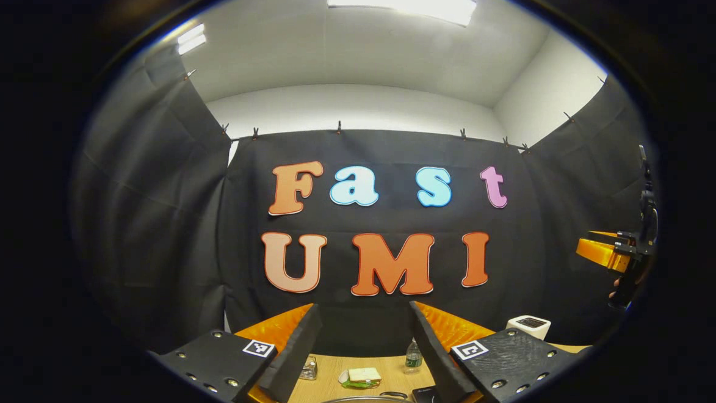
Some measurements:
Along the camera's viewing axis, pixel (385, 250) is 30.2 inches out.
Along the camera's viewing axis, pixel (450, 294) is 27.1 inches out.
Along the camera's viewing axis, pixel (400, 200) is 34.5 inches out.
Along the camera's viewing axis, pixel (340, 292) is 28.0 inches out.
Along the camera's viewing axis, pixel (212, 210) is 31.7 inches out.
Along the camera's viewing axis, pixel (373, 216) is 33.1 inches out.
